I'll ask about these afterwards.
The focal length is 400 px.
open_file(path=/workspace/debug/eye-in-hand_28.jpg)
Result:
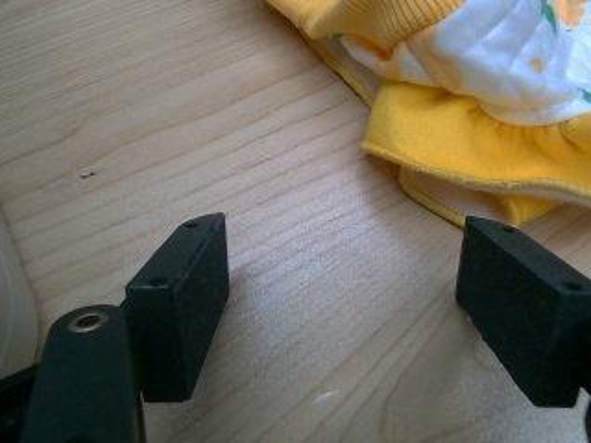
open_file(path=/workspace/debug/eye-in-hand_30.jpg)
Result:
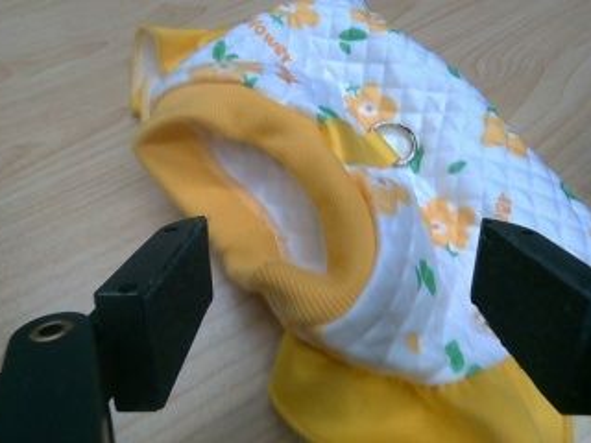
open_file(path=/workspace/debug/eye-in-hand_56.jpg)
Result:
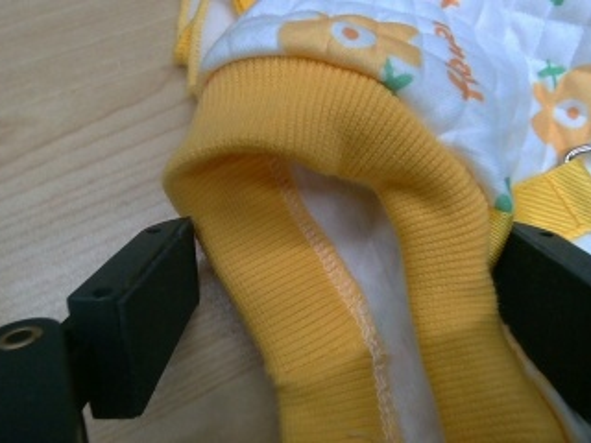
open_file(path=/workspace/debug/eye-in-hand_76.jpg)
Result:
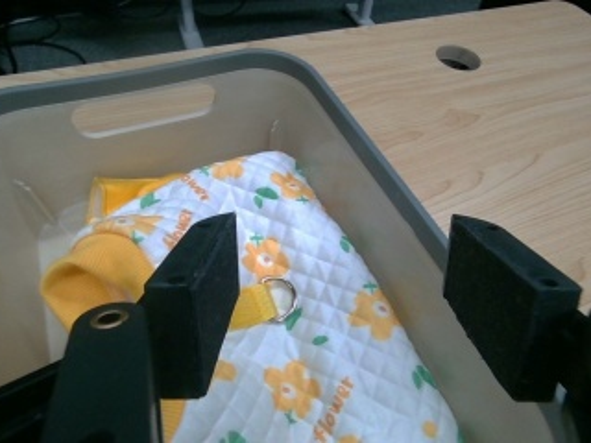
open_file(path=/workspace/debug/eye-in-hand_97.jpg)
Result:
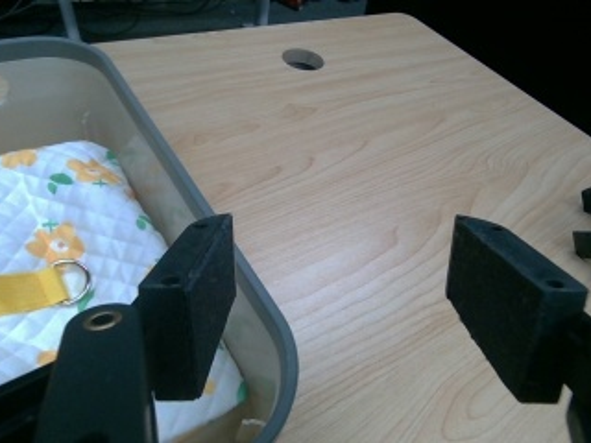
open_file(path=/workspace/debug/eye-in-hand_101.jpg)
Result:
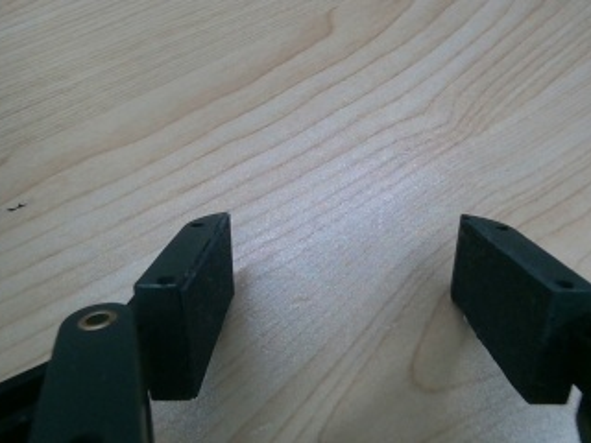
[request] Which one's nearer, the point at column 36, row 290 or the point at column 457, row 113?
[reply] The point at column 36, row 290
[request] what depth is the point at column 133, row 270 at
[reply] ~111 mm
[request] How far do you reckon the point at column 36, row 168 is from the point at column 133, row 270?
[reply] ~52 mm
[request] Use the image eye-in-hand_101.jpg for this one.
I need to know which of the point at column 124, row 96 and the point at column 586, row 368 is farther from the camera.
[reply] The point at column 124, row 96
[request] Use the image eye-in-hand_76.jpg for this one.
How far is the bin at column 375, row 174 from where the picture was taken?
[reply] ~201 mm
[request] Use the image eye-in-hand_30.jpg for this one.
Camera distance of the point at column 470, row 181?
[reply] ~168 mm
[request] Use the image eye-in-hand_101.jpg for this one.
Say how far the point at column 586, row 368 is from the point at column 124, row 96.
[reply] ~151 mm
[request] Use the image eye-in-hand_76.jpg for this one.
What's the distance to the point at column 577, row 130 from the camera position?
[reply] ~367 mm
